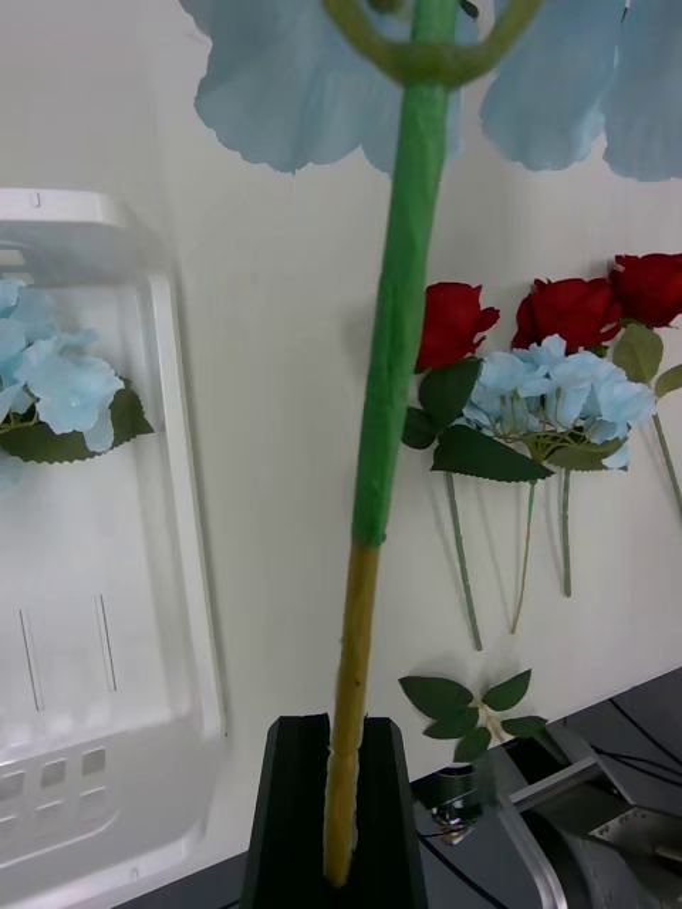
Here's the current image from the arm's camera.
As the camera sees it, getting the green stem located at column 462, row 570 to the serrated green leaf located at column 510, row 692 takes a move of 0.047 metres to the right, 0.117 metres down and 0.006 metres forward.
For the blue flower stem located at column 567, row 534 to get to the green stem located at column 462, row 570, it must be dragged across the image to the left.
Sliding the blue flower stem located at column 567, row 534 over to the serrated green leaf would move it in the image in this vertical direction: down.
